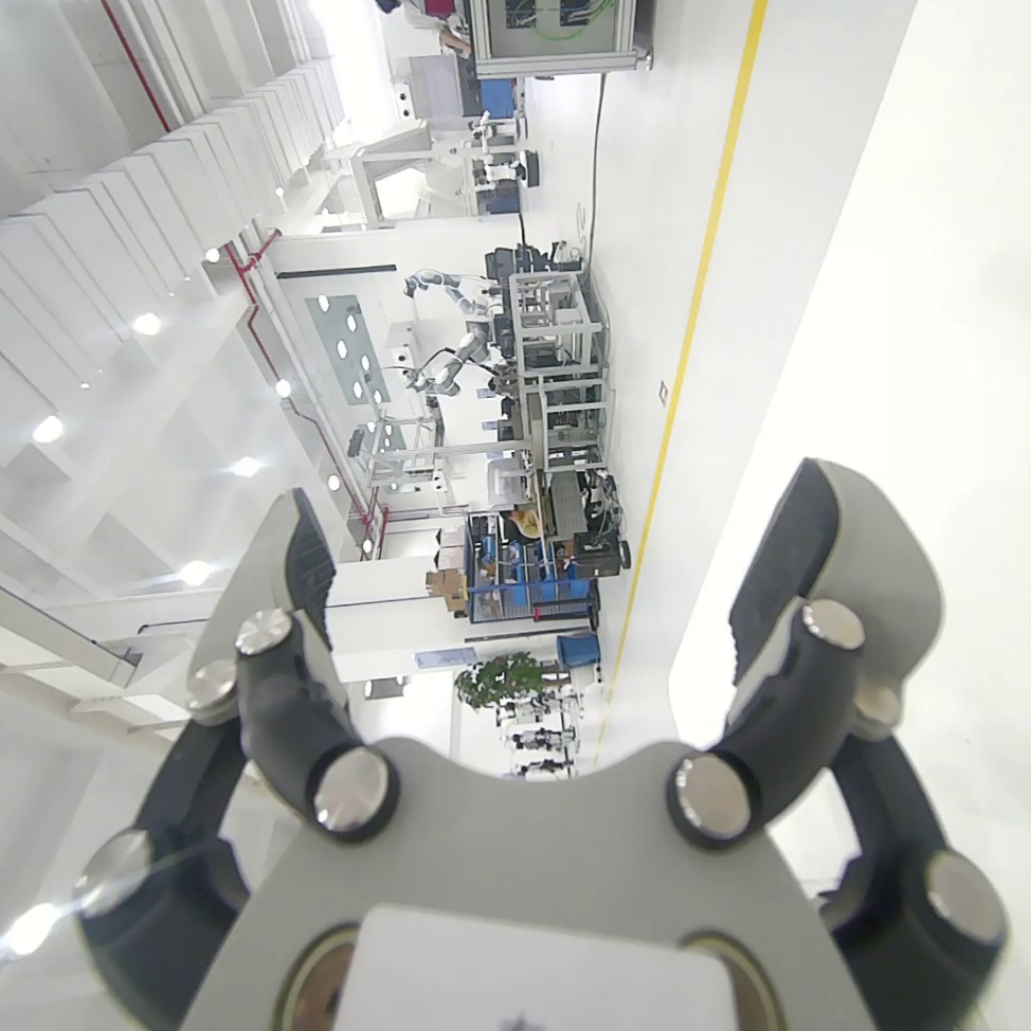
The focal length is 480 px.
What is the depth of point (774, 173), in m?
1.509
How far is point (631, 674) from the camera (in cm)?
422.6
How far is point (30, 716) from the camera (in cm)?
419.1
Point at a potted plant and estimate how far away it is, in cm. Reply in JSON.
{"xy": [512, 674], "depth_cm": 578.2}
